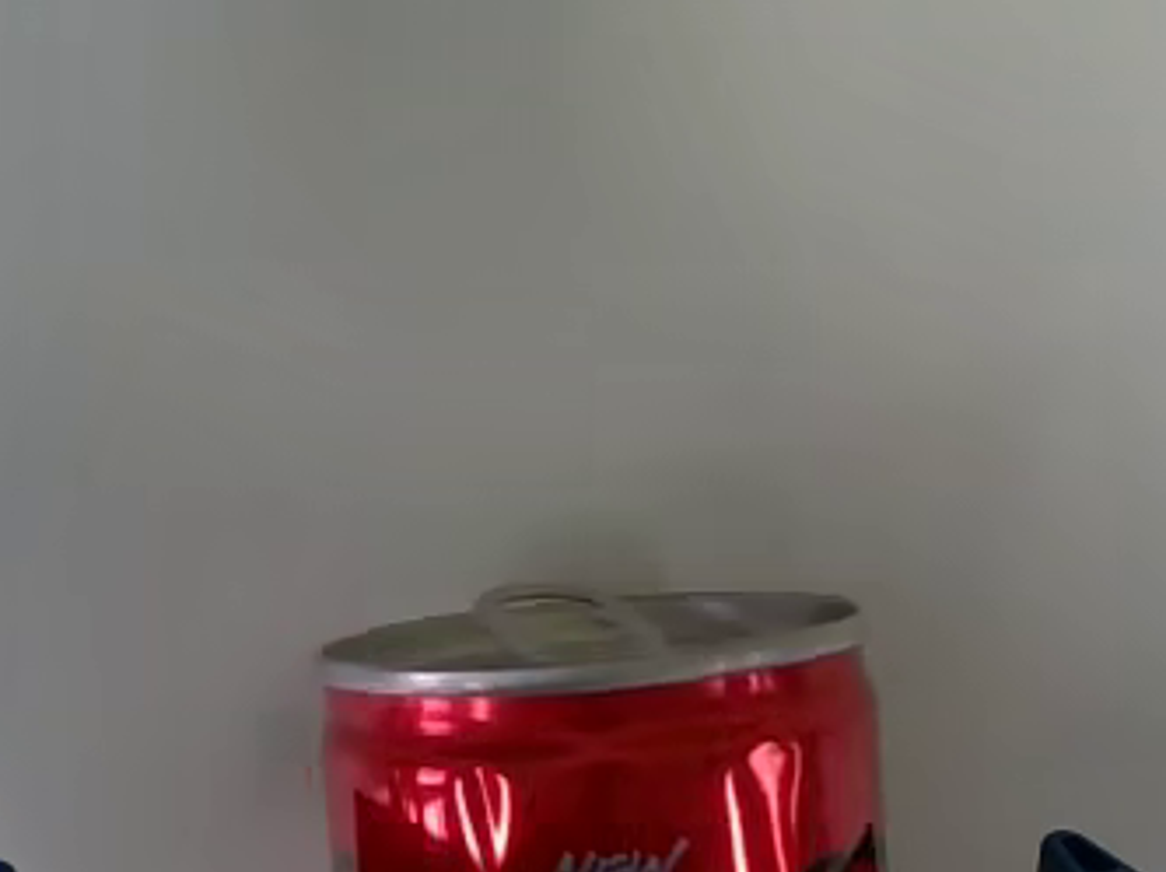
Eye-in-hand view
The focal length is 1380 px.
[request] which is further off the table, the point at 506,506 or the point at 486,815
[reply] It's the point at 486,815.
